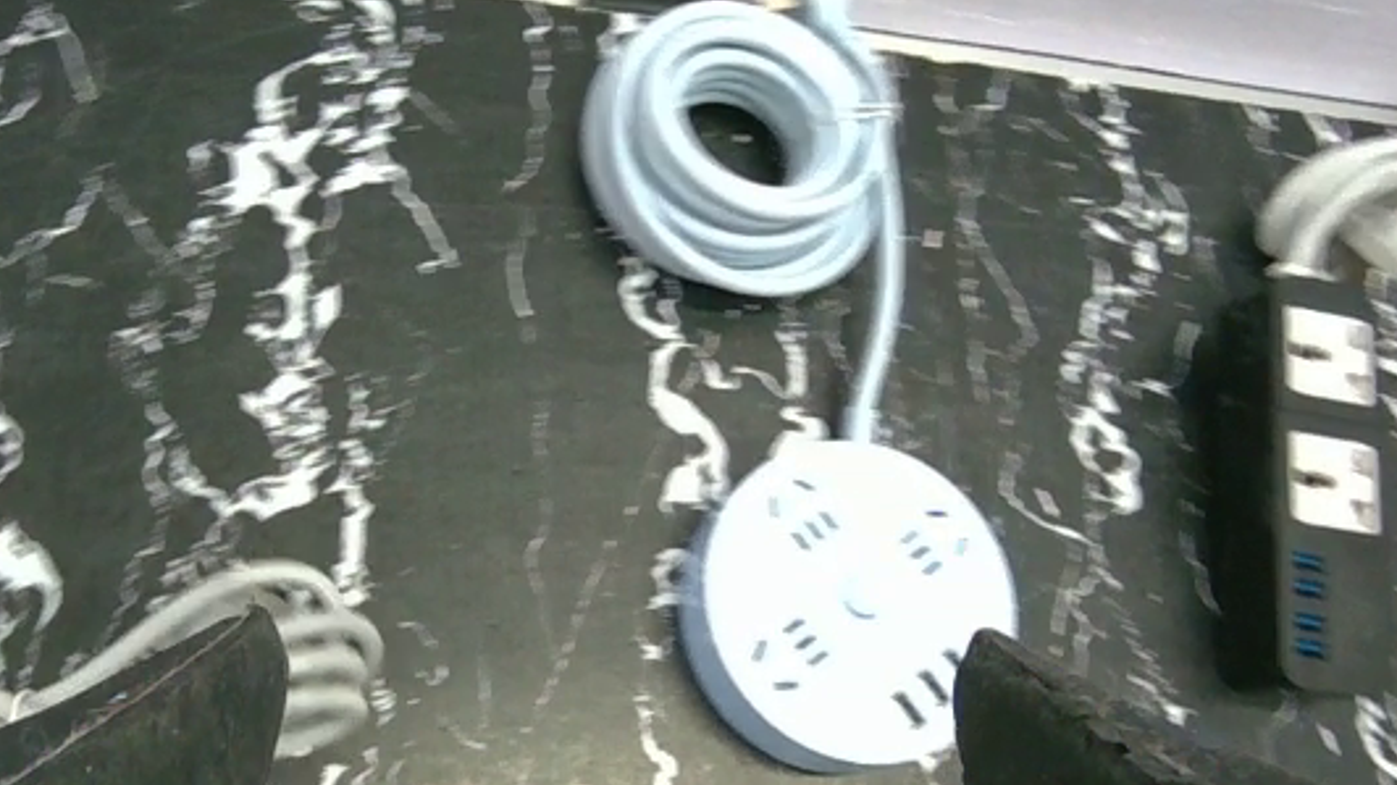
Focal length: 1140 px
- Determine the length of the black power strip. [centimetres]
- 15.5 cm
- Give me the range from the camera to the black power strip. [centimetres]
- 41.7 cm
